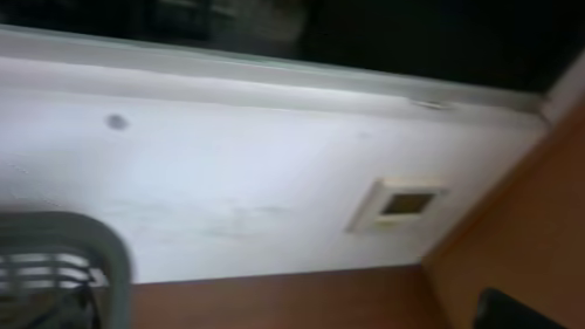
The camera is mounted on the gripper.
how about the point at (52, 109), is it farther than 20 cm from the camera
Yes.
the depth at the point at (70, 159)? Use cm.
39.1
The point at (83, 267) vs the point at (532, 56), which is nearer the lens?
point at (83, 267)
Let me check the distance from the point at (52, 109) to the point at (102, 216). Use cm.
16.2
